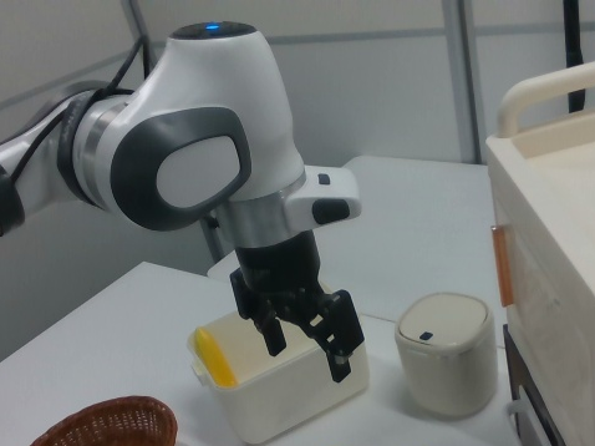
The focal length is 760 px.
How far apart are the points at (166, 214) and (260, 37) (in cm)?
15.8
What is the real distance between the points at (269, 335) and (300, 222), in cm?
18.1
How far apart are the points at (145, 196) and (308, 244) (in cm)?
17.9
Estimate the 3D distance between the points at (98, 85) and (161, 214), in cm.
15.5
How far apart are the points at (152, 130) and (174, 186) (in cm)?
4.3
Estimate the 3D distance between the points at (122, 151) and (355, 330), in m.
0.28
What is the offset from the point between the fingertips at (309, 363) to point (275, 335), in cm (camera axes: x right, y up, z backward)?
-3.6, 2.8, -1.5
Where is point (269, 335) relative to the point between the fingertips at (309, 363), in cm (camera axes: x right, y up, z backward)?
-4.2, 2.8, -0.8
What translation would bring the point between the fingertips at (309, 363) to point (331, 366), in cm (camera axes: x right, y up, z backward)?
2.3, 0.0, 4.6
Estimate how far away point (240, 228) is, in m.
0.65
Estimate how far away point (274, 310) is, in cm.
75.1
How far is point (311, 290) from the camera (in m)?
0.70
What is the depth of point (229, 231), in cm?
65.9
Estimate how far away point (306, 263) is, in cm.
68.8
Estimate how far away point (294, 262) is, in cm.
67.8
